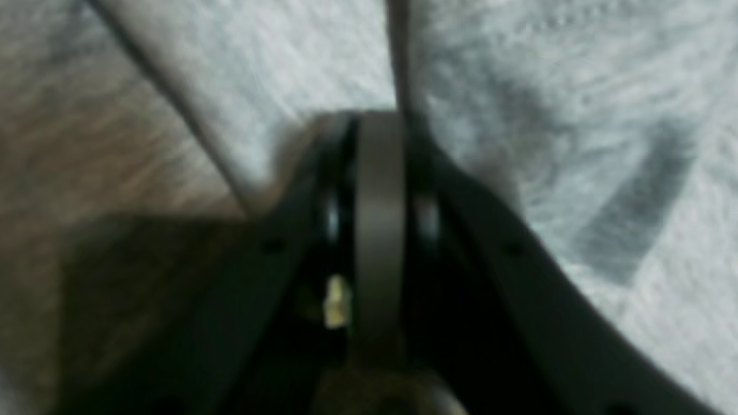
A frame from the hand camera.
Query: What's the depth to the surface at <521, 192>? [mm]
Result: 104 mm
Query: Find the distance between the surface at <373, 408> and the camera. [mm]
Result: 110 mm
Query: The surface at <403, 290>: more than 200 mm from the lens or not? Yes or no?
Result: no
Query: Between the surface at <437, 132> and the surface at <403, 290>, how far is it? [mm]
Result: 30 mm
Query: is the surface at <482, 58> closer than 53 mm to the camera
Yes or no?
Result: no
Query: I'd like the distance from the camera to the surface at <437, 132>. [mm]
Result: 105 mm
